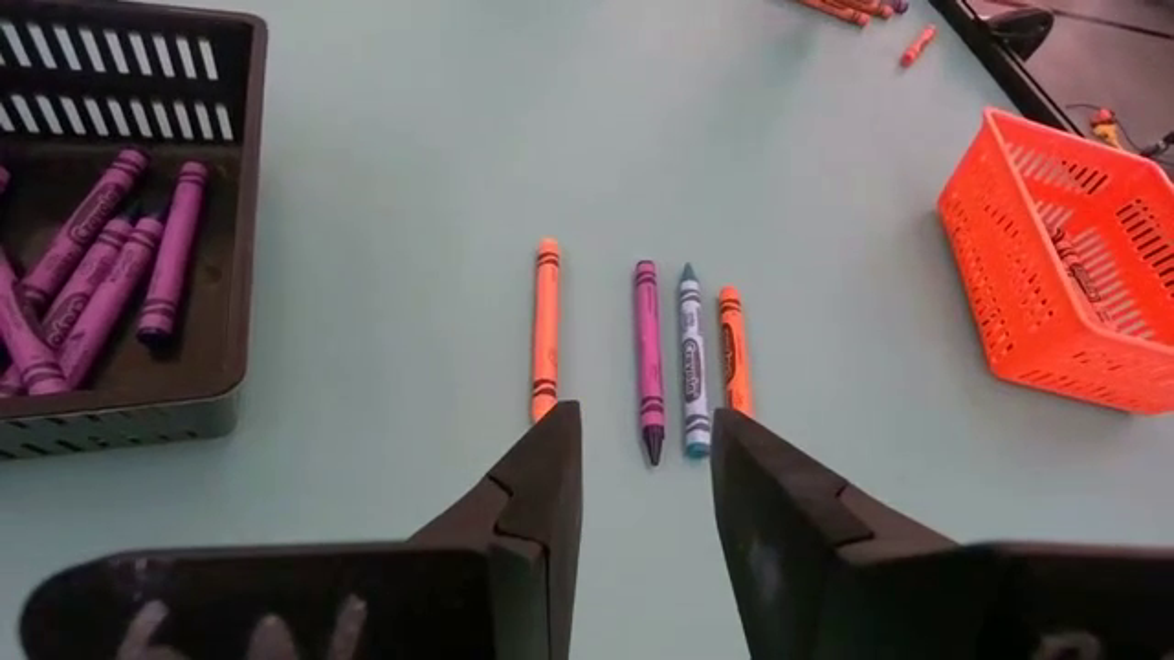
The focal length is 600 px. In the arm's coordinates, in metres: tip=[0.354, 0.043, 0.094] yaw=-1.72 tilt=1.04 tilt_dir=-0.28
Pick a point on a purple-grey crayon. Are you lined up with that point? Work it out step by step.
Purple-grey crayon: pixel (160, 305)
Where the gripper would land if lowered straight down: (564, 579)
Offset right in the picture: about -0.139 m
Offset up in the picture: about 0.071 m
Picture right, in the arm's axes = (cos(yaw), sin(yaw)) = (cos(-1.72), sin(-1.72)) = (-0.149, -0.989)
Picture up, in the arm's axes = (-sin(yaw), cos(yaw)) = (0.989, -0.149)
Move = offset right * picture right + offset up * picture up = -0.139 * (-0.149, -0.989) + 0.071 * (0.989, -0.149) = (0.091, 0.127) m
Goal = tip + move = (0.354, 0.043) + (0.091, 0.127) = (0.445, 0.170) m
Length of the move = sqrt(0.091^2 + 0.127^2) = 0.156 m
Lined up (within 0.02 m)? 0.156 >= 0.02, so no
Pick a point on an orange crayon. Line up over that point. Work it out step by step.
Orange crayon: pixel (736, 384)
Where the gripper would land if lowered straight down: (564, 579)
Offset right in the picture: about 0.065 m
Offset up in the picture: about 0.075 m
Picture right, in the arm's axes = (cos(yaw), sin(yaw)) = (cos(-1.72), sin(-1.72)) = (-0.149, -0.989)
Picture up, in the arm's axes = (-sin(yaw), cos(yaw)) = (0.989, -0.149)
Move = offset right * picture right + offset up * picture up = 0.065 * (-0.149, -0.989) + 0.075 * (0.989, -0.149) = (0.064, -0.075) m
Goal = tip + move = (0.354, 0.043) + (0.064, -0.075) = (0.418, -0.032) m
Length of the move = sqrt(0.064^2 + (-0.075)^2) = 0.099 m
Lined up before the move (within 0.02 m)? 0.099 >= 0.02, so no
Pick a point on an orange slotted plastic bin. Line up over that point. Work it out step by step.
Orange slotted plastic bin: pixel (1070, 171)
Where the gripper would land if lowered straight down: (564, 579)
Offset right in the picture: about 0.278 m
Offset up in the picture: about 0.228 m
Picture right, in the arm's axes = (cos(yaw), sin(yaw)) = (cos(-1.72), sin(-1.72)) = (-0.149, -0.989)
Picture up, in the arm's axes = (-sin(yaw), cos(yaw)) = (0.989, -0.149)
Move = offset right * picture right + offset up * picture up = 0.278 * (-0.149, -0.989) + 0.228 * (0.989, -0.149) = (0.184, -0.309) m
Goal = tip + move = (0.354, 0.043) + (0.184, -0.309) = (0.538, -0.266) m
Length of the move = sqrt(0.184^2 + (-0.309)^2) = 0.360 m
Lined up before the move (within 0.02 m)? 0.360 >= 0.02, so no
